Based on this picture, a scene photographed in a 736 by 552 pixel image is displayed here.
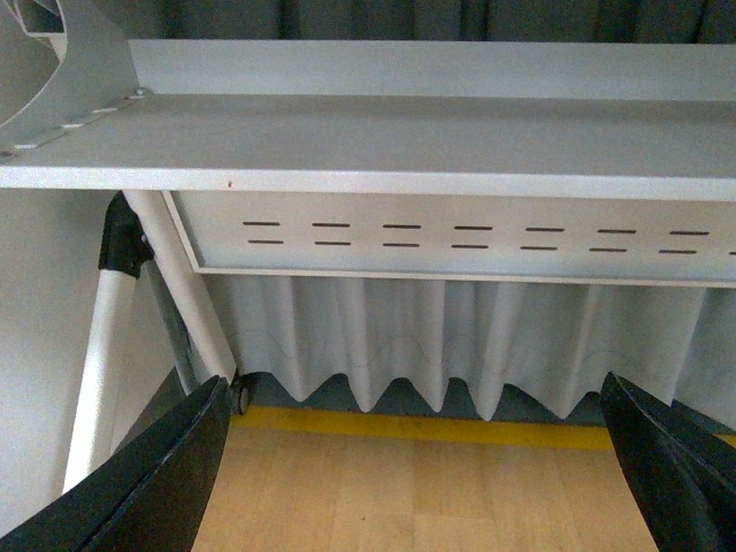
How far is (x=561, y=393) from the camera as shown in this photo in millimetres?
737

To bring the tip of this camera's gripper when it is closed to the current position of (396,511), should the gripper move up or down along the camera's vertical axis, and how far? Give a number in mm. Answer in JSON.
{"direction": "down", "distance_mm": 330}

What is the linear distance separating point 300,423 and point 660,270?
0.64 metres

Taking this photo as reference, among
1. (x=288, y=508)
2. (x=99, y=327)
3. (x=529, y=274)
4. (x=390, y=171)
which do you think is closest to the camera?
(x=390, y=171)

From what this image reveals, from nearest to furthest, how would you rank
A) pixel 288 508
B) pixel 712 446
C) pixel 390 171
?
pixel 712 446
pixel 390 171
pixel 288 508

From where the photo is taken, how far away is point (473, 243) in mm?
587

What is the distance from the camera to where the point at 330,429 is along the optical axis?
857 mm

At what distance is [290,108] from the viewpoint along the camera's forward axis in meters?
0.50

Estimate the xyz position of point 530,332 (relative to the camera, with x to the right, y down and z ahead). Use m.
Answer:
(0.265, 0.082, 0.744)

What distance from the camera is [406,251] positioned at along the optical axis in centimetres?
60.1

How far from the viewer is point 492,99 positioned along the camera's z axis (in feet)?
1.74

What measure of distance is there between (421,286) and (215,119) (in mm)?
368

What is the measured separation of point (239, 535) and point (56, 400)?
327mm

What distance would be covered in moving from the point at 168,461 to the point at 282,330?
0.67 m

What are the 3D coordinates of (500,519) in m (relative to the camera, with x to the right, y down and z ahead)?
(0.201, 0.358, 0.689)

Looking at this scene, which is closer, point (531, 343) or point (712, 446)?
point (712, 446)

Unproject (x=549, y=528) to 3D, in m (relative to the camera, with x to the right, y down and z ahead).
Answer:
(0.269, 0.364, 0.674)

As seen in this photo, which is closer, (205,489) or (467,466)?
(205,489)

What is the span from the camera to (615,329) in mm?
718

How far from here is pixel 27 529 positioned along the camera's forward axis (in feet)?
0.20

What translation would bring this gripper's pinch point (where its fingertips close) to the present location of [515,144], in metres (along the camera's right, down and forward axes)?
(0.126, -0.147, 0.315)

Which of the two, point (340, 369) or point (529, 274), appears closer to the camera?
point (529, 274)

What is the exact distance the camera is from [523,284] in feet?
2.10

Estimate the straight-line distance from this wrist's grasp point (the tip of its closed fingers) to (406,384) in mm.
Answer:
779

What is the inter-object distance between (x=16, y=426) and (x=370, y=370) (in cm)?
46.2

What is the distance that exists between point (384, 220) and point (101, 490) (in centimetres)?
52.0

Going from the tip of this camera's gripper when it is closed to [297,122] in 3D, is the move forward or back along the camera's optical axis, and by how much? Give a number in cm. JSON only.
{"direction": "forward", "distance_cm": 36.2}
